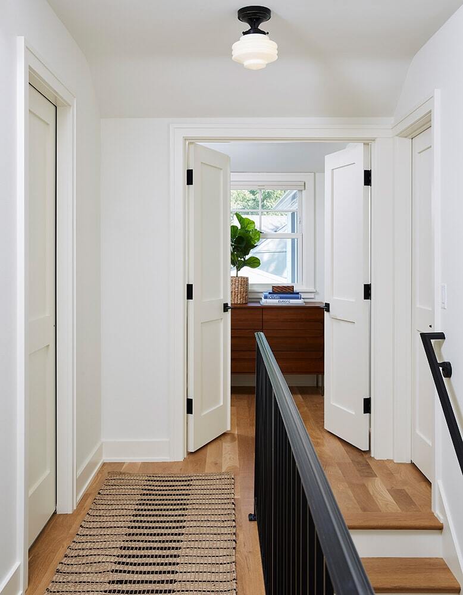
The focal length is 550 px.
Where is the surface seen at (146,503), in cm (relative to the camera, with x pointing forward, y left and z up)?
(286, 44, -107)

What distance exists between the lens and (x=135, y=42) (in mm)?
2812

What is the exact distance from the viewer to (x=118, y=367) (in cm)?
350

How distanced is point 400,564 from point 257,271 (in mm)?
3511

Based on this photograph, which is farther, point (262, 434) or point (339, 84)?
point (339, 84)

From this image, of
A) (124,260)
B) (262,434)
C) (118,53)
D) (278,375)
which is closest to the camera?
(278,375)

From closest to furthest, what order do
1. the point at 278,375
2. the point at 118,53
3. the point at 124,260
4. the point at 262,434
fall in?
the point at 278,375
the point at 262,434
the point at 118,53
the point at 124,260

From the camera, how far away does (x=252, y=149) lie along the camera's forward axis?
5.23 metres

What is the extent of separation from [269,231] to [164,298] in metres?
2.44

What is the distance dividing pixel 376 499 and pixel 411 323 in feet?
3.60

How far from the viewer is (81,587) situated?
2102 mm

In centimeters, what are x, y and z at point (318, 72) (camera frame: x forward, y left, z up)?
(313, -50, 128)

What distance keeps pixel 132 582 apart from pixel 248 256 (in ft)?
12.6

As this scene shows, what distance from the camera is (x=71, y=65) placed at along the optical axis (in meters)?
2.74

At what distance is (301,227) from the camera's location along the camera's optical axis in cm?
562

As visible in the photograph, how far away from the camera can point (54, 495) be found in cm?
273

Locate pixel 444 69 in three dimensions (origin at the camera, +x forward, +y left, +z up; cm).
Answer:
(252, -97, 105)

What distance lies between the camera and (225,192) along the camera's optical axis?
12.9 ft

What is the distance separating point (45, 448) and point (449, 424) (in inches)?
72.1

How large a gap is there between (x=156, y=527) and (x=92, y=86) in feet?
7.96

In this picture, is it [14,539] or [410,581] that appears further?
[410,581]

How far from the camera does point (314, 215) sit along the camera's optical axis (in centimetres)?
557

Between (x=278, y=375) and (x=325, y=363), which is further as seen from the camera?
(x=325, y=363)
